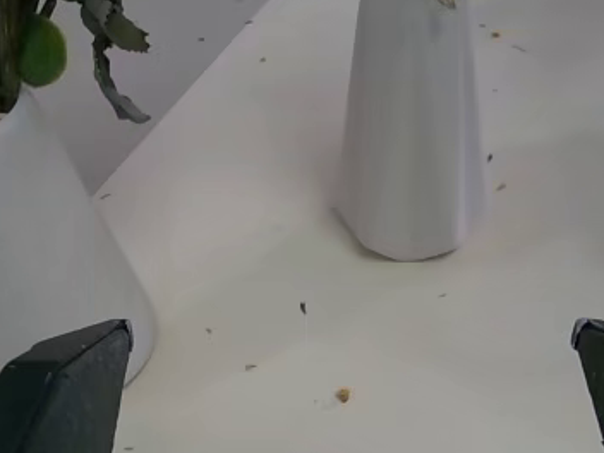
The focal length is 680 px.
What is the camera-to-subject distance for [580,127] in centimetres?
43.4

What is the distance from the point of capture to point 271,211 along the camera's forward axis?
40.1 centimetres

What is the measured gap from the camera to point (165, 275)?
0.370 meters

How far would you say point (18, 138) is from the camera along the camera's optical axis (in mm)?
244

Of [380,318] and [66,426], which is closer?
[66,426]

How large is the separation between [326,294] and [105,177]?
183mm

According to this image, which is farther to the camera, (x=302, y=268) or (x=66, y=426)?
(x=302, y=268)

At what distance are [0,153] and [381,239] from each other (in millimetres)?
189

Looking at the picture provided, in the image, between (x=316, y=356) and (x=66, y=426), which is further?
(x=316, y=356)

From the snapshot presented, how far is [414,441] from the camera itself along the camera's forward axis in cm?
28.0

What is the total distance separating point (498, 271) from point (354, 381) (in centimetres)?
9.9

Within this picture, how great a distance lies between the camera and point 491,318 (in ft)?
1.069

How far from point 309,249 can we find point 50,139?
15.9 centimetres

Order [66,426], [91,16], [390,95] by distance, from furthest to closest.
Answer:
1. [390,95]
2. [91,16]
3. [66,426]

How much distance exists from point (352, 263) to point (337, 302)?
0.095 ft

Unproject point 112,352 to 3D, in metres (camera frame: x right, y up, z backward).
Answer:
(-0.026, -0.018, -0.093)

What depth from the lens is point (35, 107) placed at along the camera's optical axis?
254 mm

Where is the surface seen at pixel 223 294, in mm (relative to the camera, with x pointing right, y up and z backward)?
(-41, -36, -356)

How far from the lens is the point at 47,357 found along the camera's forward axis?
78mm

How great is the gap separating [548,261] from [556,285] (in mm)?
17

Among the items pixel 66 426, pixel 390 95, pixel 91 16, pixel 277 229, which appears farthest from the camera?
pixel 277 229

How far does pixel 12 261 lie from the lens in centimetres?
25.9

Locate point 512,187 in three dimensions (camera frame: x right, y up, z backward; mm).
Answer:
(121, 22, -397)
